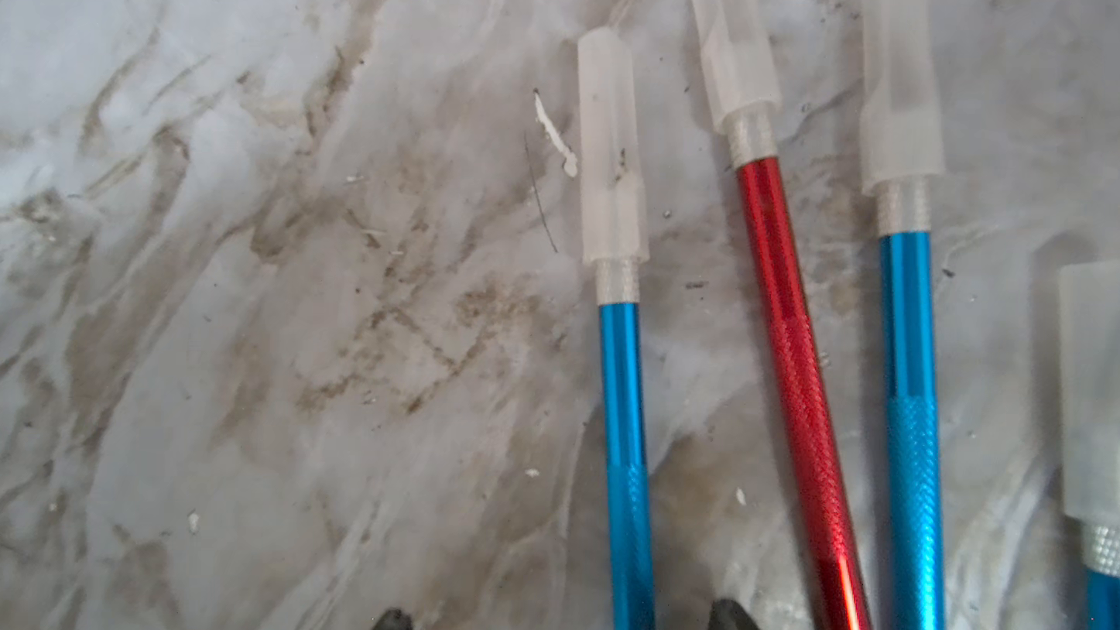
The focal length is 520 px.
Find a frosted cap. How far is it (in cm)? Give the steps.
Pixel: (727, 19)
Opposite edges: (695, 15), (755, 0)
Span in pixels = sqrt((755 - 695)^2 + (15 - 0)^2) = 62 px
Real span ≈ 1.1 cm
Distance = focal length * real span / span in pixels = 520 * 1.1 / 62 = 9.2 cm
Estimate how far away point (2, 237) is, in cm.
12.6
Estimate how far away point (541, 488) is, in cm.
10.5
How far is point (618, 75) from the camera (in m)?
0.106
